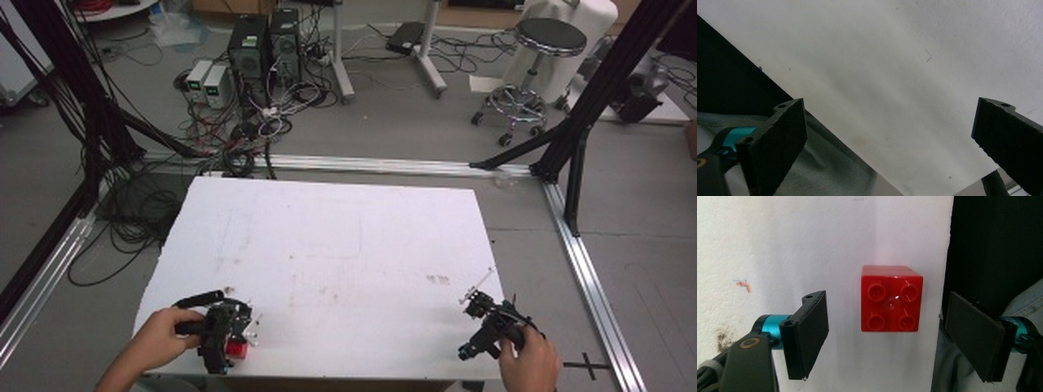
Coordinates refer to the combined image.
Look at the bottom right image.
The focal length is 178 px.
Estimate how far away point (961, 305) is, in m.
0.091
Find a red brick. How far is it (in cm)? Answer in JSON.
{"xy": [891, 298], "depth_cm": 9.1}
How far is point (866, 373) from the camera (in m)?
0.145
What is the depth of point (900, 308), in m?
0.092
